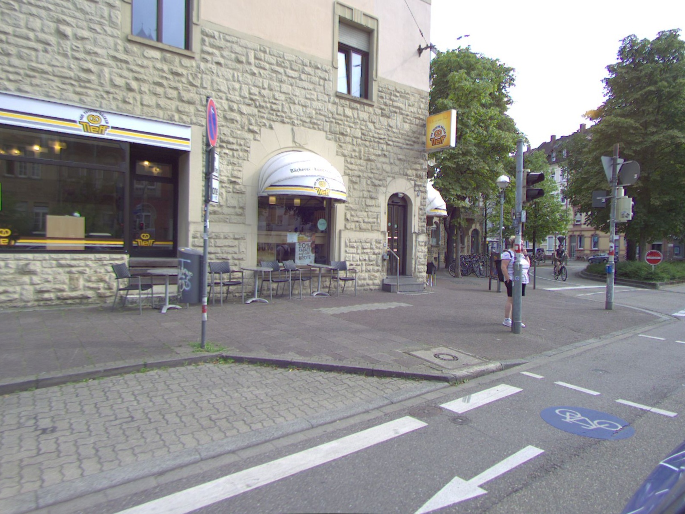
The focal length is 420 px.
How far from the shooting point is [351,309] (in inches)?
342

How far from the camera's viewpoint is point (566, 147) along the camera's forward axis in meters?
29.8

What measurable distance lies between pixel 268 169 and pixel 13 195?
7.57 meters

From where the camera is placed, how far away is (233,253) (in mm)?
9575

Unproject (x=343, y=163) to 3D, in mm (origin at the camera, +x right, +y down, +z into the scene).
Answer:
(18, -2404, 11311)

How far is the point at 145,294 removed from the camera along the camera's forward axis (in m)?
8.41

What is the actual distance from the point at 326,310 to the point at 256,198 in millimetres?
4493

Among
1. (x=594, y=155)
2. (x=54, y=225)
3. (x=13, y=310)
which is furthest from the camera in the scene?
(x=594, y=155)

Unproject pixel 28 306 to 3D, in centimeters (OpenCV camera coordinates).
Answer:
(-551, 83, 734)

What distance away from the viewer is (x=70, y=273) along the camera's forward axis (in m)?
7.72

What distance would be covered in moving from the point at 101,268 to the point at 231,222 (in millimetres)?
2766

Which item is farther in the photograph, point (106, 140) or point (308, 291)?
point (308, 291)

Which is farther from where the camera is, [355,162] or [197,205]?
[355,162]

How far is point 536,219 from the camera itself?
4342 cm

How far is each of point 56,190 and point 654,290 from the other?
20.8 metres

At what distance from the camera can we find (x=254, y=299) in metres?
9.14

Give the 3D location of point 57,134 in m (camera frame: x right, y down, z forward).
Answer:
(-5.16, -2.14, 7.54)

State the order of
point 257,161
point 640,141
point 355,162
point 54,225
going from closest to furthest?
point 54,225
point 257,161
point 355,162
point 640,141

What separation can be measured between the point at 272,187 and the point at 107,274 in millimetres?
3728

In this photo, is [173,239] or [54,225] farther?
[173,239]

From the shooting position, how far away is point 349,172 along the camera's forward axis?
11.4 metres

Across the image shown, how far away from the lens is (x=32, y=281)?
291 inches

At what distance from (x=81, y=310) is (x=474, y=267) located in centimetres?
1886
